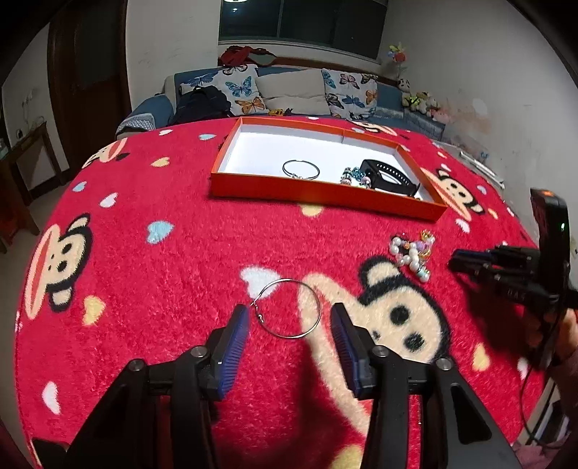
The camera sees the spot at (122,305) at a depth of 14.4 centimeters.
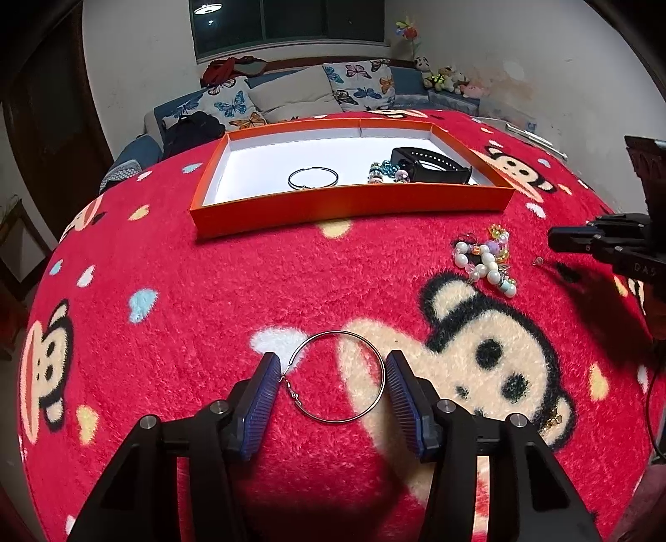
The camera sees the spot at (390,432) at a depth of 10.7 centimeters.
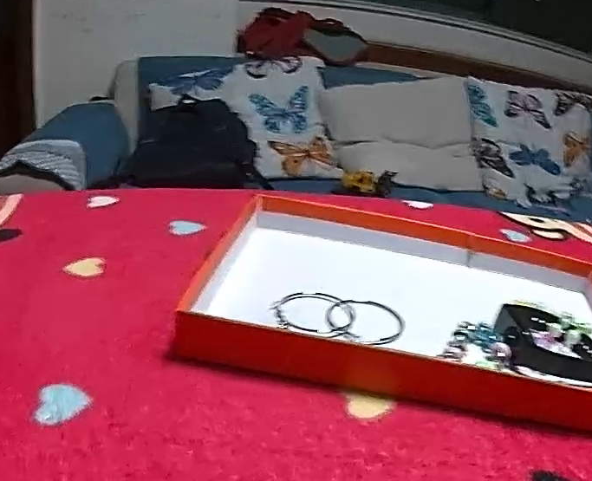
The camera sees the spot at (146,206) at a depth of 51.9 centimeters.
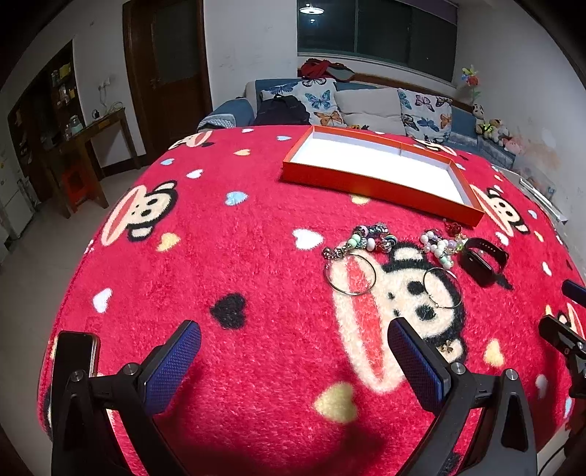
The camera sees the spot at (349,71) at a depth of 148.1 centimeters.
